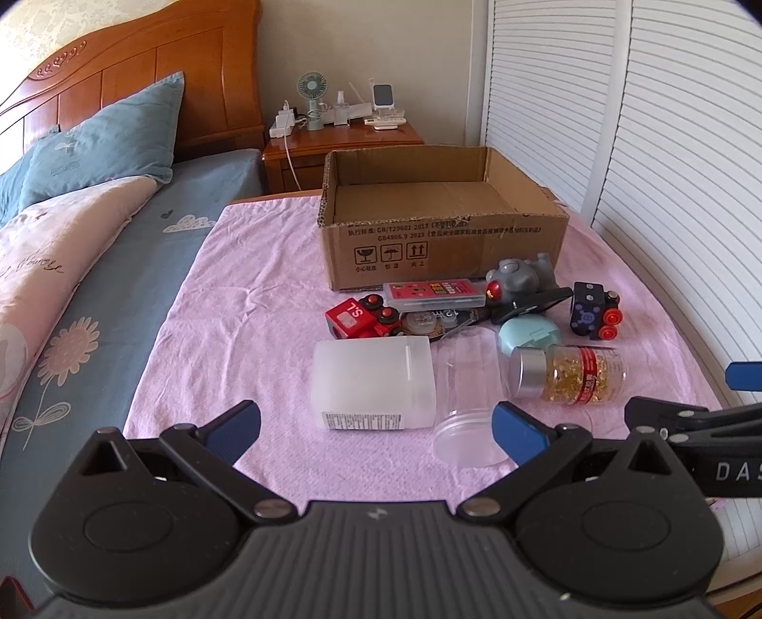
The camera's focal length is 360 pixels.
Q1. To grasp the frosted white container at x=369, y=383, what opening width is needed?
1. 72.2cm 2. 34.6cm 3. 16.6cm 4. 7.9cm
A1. 4.

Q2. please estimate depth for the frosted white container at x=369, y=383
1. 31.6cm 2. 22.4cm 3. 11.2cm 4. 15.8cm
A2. 2.

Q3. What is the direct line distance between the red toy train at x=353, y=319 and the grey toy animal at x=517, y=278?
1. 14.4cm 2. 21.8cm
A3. 1.

